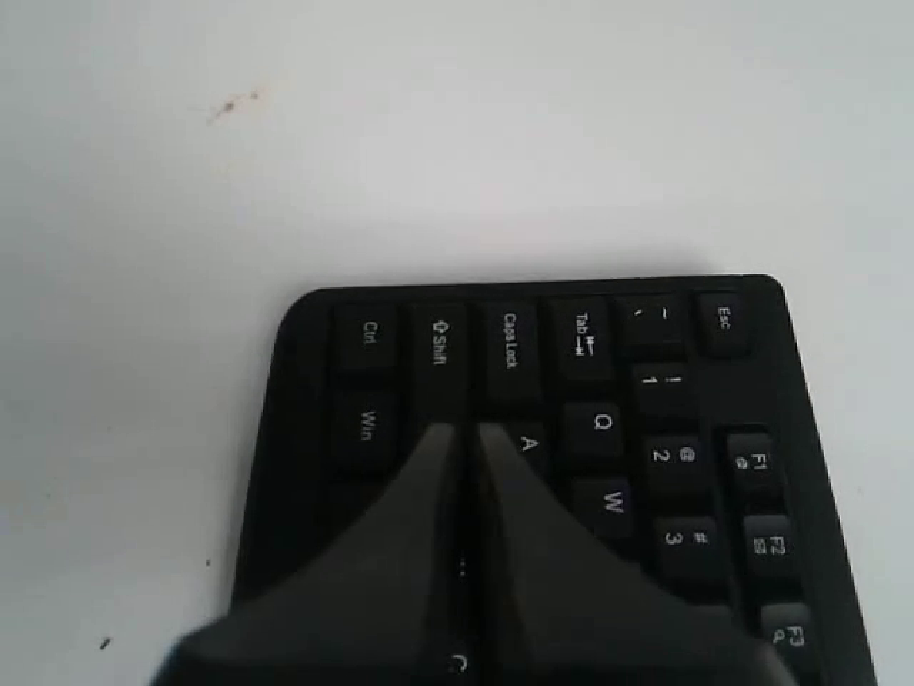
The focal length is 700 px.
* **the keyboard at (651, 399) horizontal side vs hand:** Right.
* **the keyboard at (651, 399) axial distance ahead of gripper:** 0.06m.
